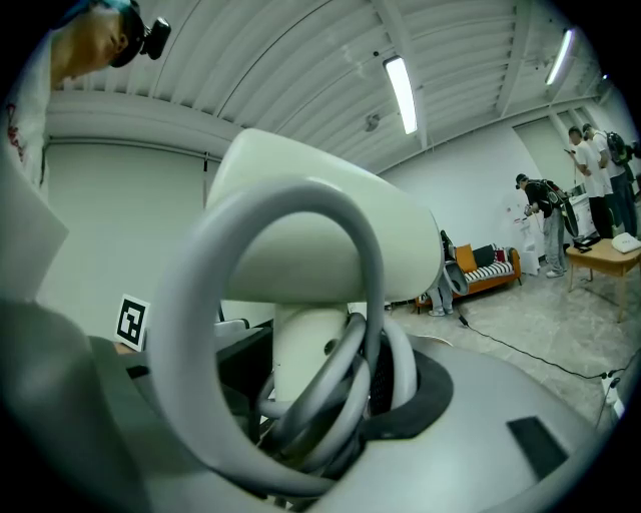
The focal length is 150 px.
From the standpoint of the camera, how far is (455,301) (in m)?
1.850

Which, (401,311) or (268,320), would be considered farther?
(401,311)

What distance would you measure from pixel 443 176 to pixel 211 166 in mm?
3696

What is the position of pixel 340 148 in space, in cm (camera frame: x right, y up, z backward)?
(38.3, 174.9, -225.2)

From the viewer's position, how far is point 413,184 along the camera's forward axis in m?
2.592

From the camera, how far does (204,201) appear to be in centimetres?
120.5

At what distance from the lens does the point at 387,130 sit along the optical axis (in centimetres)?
197.3

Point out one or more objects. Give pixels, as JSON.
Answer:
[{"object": "grey cord", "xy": [195, 322]}]

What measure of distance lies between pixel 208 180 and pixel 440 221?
356.3 centimetres

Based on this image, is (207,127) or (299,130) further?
(299,130)

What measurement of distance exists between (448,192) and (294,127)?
283.5 centimetres

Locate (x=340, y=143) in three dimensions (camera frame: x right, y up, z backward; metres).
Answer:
(0.369, 1.765, -2.140)

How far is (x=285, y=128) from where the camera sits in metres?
1.632

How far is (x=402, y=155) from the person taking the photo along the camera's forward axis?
249.4 cm

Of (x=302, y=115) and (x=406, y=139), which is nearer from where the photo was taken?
(x=302, y=115)

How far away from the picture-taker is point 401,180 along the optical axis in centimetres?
273.3

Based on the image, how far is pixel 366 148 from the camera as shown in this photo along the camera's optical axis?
2362mm

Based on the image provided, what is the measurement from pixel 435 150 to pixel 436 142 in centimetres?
19.9
